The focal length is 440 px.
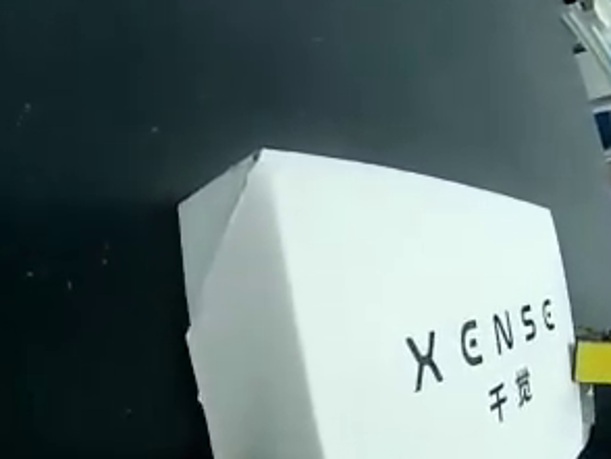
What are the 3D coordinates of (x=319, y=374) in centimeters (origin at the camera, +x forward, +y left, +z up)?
(9.4, -0.3, -3.3)

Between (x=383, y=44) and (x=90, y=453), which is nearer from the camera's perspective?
(x=90, y=453)

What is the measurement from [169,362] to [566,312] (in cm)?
20.2

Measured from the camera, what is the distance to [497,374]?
14.4cm

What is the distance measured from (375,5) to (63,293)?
0.214 metres

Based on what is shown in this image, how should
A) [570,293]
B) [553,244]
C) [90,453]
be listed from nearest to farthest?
[90,453], [553,244], [570,293]

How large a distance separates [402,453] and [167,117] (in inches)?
4.83

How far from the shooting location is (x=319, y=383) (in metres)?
0.094

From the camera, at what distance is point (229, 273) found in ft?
0.355

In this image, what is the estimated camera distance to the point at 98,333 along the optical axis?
0.106 m

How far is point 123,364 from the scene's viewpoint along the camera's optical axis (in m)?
0.108

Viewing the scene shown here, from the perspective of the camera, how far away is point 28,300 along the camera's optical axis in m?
0.096

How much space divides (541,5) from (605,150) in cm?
363.7

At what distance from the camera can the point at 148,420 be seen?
108 millimetres

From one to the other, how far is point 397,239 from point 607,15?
1.735m

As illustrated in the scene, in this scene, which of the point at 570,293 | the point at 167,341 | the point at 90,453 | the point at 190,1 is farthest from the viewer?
the point at 570,293

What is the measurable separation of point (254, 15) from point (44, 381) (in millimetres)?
152

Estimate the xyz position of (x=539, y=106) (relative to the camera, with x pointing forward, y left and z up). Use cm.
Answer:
(37.3, -22.0, 13.0)

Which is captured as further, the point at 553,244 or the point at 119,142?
the point at 553,244

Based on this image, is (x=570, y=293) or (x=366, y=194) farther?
(x=570, y=293)

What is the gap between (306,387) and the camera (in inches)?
3.65

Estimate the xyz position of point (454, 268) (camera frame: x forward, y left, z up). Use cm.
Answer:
(13.8, -4.9, -1.2)

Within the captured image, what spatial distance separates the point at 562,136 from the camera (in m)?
0.407
